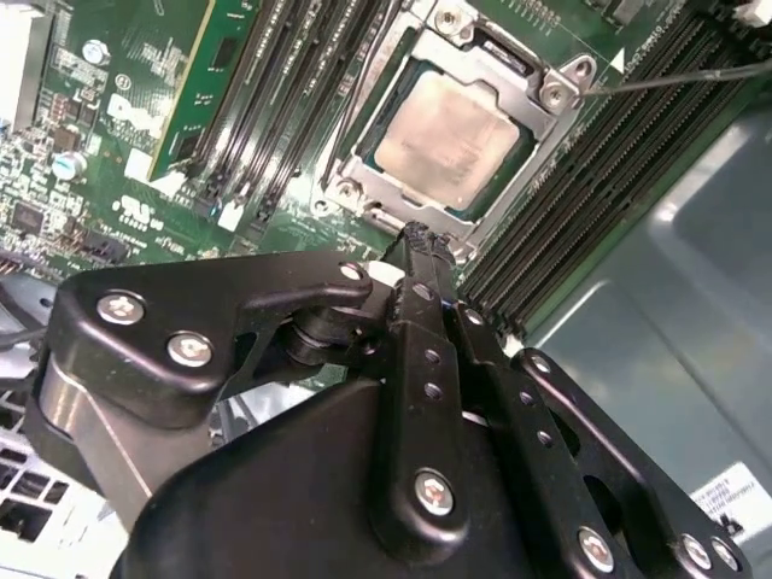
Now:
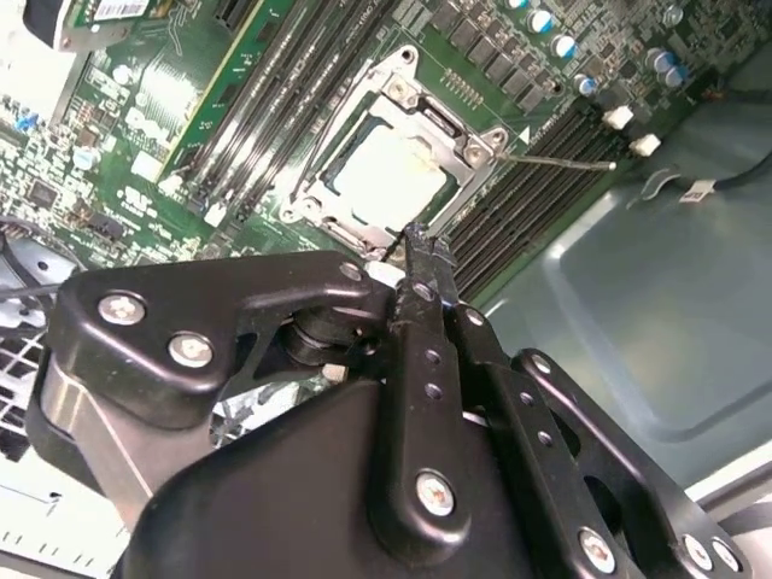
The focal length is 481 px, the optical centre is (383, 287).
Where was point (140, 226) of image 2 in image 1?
[146, 242]
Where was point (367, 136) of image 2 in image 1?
[412, 89]
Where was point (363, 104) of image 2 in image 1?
[402, 47]
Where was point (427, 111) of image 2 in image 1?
[488, 44]
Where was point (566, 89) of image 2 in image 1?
out of view
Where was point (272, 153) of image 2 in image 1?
[292, 129]
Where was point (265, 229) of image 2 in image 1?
[295, 228]
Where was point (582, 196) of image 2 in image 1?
[698, 134]
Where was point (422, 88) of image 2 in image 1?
[479, 13]
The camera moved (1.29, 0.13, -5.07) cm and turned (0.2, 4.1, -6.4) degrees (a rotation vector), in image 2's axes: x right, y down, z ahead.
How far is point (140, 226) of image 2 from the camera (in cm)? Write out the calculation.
Match in image 1: (146, 242)
Lens distortion: small
Without the rotation = (146, 242) rotated by (-0.2, -4.1, 6.4) degrees = (109, 213)
Shift in x = 109 - 140 = -31 px
Pixels from centre = 109 - 383 = -274 px
Depth = (focal length * move right - pixels from centre * move ahead) / shift = (481 * 1.29 - (-274) * (-5.07)) / (-31) = (620.49 - 1389.18) / (-31) = -768.69 / (-31) = 24.8 cm
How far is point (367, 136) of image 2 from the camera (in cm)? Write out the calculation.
Match in image 1: (412, 89)
Lens distortion: small
Without the rotation = (412, 89) rotated by (-0.2, -4.1, 6.4) degrees = (399, 94)
Shift in y = 94 - 136 = -42 px
Pixels from centre = 94 - 287 = -193 px
Depth = (focal length * move down - pixels from centre * move ahead) / shift = (481 * 0.13 - (-193) * (-5.07)) / (-42) = (62.53 - 978.51) / (-42) = -915.98 / (-42) = 21.8 cm
